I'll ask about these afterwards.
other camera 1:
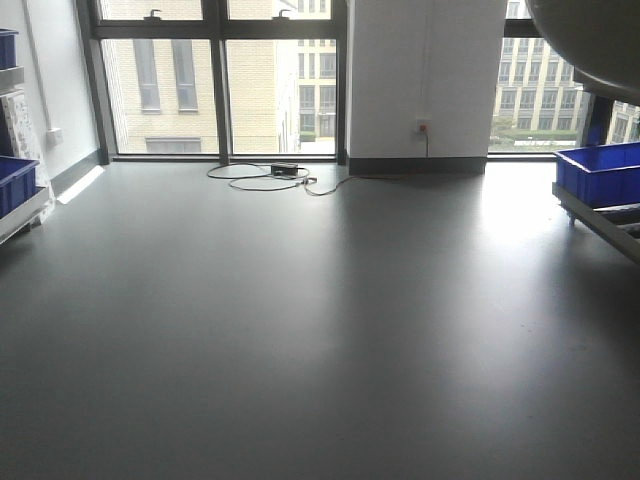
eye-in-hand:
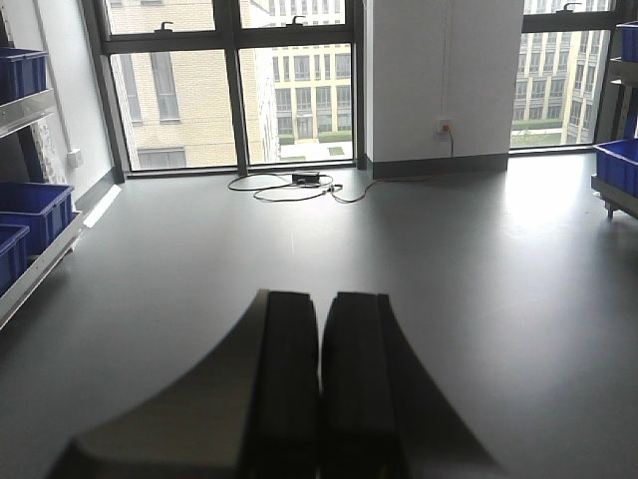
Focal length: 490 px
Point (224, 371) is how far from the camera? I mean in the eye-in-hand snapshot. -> roughly 0.1 m
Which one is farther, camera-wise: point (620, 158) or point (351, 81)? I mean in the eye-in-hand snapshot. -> point (351, 81)
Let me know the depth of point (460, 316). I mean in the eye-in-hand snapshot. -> roughly 1.7 m
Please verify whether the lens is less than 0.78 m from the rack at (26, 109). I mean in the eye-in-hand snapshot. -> no
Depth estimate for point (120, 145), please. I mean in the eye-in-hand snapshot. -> roughly 3.2 m
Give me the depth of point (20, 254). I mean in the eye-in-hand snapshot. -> roughly 1.6 m
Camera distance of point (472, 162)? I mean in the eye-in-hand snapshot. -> roughly 3.0 m
